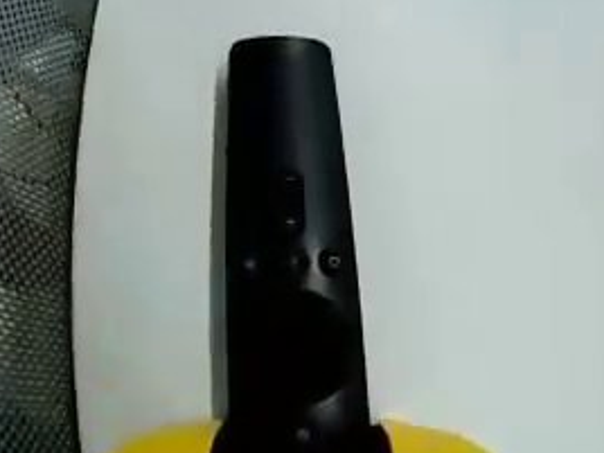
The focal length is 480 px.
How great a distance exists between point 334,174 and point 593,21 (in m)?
0.18

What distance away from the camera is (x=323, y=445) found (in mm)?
118

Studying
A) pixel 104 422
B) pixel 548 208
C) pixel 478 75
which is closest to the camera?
pixel 104 422

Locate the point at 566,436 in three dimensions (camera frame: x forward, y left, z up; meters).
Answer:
(0.130, -0.088, -0.071)

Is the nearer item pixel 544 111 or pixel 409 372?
pixel 409 372

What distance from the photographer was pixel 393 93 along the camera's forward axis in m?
0.18

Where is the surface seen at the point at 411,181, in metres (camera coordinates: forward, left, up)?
(0.164, -0.038, 0.016)

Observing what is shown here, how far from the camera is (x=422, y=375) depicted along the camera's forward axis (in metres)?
0.14

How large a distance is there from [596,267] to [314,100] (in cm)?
11.9

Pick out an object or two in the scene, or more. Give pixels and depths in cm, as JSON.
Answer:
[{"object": "black remote", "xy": [294, 269], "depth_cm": 13.3}]

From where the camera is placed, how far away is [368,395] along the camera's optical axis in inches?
5.40

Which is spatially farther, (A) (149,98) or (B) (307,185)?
(A) (149,98)

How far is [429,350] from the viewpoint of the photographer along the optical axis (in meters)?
0.14

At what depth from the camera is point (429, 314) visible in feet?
0.48

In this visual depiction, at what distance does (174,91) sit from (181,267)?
7.2cm

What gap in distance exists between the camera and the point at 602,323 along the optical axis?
14.4 centimetres

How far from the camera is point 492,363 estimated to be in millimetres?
140

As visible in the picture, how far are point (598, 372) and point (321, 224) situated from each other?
111mm
